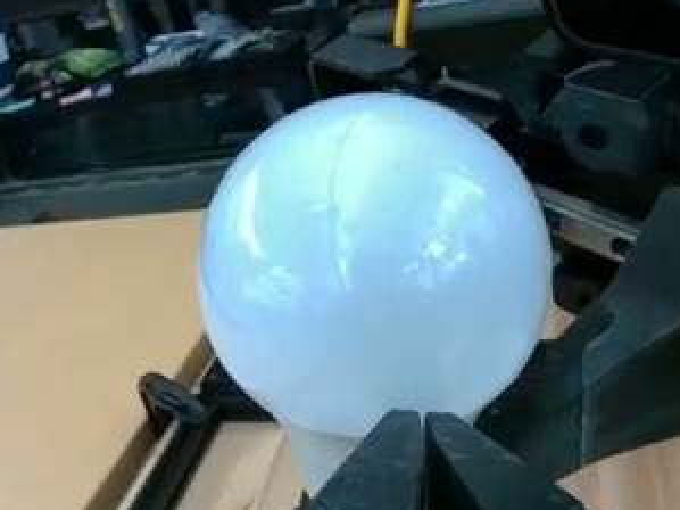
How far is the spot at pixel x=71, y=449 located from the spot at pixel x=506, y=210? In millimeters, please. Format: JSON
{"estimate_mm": 515}
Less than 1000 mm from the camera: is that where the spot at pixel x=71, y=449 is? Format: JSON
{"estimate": true}
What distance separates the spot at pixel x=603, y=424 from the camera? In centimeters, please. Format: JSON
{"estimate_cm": 13.5}
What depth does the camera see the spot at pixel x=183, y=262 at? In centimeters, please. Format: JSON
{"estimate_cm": 82.0}
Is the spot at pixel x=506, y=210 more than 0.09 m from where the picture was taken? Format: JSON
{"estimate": true}
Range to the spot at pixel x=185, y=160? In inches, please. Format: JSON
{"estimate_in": 126.2}
